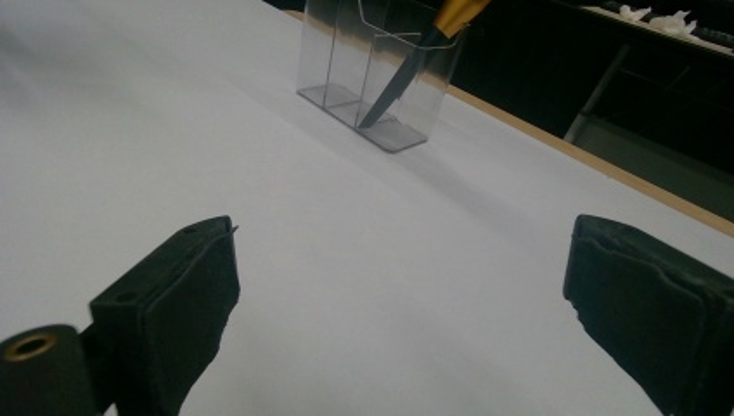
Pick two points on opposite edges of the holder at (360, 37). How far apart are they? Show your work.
Physical size ≈ 13.2 cm
Edge pixels: (302, 44), (443, 91)
Size in pixels = √((443 - 302)² + (91 - 44)²) = 149 px
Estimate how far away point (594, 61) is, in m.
1.427
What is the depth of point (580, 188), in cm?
34.5
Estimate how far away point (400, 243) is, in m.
0.229
